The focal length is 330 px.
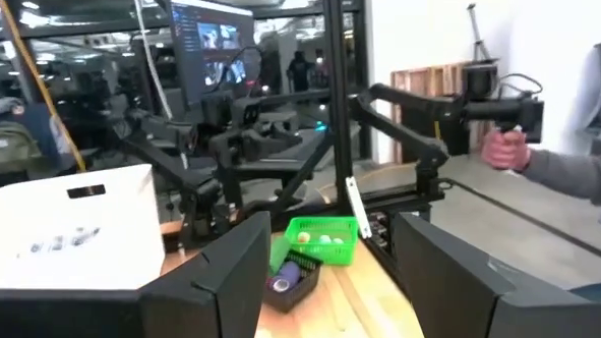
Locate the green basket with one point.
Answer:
[321,236]

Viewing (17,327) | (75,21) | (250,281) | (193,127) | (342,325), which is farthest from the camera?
(75,21)

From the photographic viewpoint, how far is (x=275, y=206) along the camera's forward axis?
0.813 meters

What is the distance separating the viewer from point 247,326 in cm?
7.9

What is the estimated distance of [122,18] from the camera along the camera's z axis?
273.3 centimetres

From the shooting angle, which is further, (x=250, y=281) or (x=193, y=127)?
(x=193, y=127)

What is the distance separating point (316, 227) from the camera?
0.736 metres

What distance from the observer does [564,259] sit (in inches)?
64.87

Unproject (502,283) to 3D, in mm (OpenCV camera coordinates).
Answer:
(39, 22, 63)

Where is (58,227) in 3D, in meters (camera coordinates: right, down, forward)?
(-0.503, 0.121, 0.675)

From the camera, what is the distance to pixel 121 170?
2.243ft

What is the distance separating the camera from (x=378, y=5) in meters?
2.733

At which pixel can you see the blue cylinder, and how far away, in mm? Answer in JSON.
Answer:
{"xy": [288, 281], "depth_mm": 547}

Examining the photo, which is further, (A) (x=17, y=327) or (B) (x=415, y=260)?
(B) (x=415, y=260)

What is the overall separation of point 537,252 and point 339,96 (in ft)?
5.457

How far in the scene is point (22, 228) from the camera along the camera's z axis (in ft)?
2.147

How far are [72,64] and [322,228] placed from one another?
9.825 ft

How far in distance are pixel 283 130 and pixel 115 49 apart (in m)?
2.834

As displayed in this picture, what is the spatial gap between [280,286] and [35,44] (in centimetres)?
325.2
